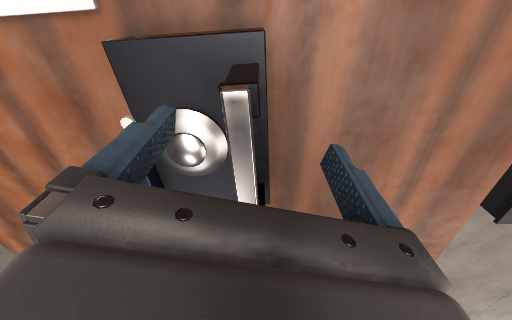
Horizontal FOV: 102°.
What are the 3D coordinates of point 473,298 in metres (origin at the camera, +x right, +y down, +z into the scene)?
(2.559, 1.629, 2.459)

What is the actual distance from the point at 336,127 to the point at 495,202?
1793mm

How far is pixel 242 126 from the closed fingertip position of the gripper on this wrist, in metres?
0.033

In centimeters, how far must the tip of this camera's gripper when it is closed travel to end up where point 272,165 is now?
17.5

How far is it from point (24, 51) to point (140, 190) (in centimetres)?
31.4

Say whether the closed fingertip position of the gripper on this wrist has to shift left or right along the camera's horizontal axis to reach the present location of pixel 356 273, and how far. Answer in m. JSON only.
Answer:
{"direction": "right", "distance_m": 0.028}

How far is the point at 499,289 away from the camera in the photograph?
7.634ft

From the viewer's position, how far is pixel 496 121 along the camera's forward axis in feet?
0.913

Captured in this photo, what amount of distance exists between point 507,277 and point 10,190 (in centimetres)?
373.0

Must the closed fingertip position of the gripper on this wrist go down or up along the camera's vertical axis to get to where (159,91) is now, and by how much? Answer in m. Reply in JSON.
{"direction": "up", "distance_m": 0.054}

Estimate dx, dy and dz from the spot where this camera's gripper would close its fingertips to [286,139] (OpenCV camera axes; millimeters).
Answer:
(45, -13, 144)

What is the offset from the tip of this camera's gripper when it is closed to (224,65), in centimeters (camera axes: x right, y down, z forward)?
(-2.9, -7.5, 4.8)

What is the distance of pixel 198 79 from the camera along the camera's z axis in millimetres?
207

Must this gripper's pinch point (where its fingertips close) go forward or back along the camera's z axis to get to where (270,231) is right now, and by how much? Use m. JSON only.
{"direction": "back", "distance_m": 0.091}

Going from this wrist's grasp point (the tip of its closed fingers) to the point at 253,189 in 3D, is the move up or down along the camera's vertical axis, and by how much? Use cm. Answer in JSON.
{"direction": "down", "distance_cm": 3.7}

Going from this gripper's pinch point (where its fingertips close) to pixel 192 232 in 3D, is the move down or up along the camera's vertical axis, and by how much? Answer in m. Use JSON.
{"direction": "down", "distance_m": 0.035}

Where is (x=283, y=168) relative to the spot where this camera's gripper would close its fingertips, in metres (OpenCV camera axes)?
(0.044, 0.029, 0.174)

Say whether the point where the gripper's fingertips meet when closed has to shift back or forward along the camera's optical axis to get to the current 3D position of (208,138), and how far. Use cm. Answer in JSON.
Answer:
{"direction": "forward", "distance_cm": 7.7}

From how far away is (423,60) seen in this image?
0.777ft

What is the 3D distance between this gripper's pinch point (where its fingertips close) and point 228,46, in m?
0.099
